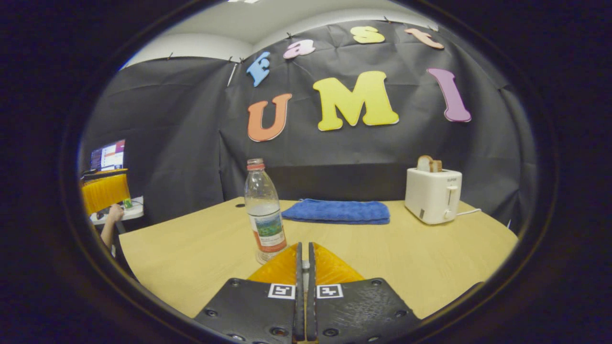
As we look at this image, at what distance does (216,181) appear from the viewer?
0.969m

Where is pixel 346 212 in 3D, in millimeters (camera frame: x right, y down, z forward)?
(124, 131, 465)

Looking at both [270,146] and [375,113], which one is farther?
[270,146]

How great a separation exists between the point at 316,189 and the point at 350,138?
307mm

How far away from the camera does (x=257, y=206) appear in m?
0.232

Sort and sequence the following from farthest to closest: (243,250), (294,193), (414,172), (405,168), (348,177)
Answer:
(294,193), (348,177), (405,168), (414,172), (243,250)

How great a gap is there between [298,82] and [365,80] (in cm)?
37.5

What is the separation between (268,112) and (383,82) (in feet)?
2.123

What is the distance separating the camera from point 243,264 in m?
0.244

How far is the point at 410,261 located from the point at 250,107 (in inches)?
44.86

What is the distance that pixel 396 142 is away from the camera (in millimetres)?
519

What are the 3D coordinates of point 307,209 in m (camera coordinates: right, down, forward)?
(-0.002, 0.133, 0.536)

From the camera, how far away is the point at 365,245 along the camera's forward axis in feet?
0.996

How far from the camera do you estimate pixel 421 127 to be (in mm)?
452

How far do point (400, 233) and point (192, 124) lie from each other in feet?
4.137

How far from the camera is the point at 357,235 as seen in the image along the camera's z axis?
0.356 meters

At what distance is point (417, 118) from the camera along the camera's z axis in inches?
17.81

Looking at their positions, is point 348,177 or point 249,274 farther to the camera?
point 348,177

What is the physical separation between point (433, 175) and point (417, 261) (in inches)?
9.83

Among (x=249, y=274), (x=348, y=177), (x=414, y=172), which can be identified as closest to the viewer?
(x=249, y=274)

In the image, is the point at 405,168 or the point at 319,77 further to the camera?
the point at 319,77

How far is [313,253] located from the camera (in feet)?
0.388

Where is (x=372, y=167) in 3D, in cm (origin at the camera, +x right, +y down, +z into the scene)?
(25.9, -3.9, 57.8)
